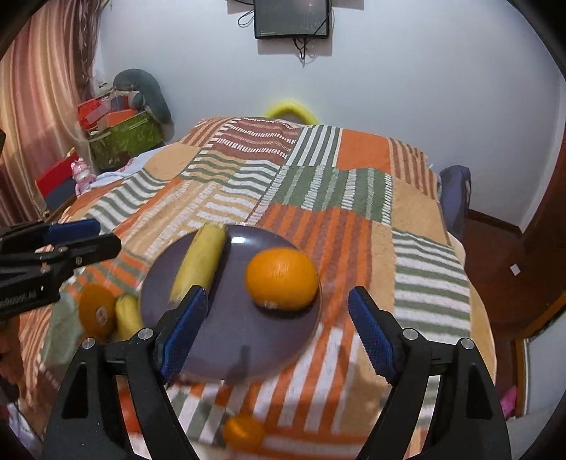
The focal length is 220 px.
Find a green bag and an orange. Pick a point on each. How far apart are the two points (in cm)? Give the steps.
Green bag: pixel (123, 134), depth ≈ 107.7 cm
Orange: pixel (282, 279), depth ≈ 18.2 cm
Difference across the image ≈ 123.4 cm
Depth difference = 107.7 - 18.2 = 89.5 cm
Distance = sqrt(difference across the image^2 + depth difference^2) = sqrt(123.4^2 + 89.5^2) = 152.4 cm
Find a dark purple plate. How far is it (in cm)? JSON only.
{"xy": [226, 347], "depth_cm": 18.5}
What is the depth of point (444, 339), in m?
0.172
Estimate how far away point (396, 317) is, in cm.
20.0
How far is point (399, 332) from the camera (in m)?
0.069
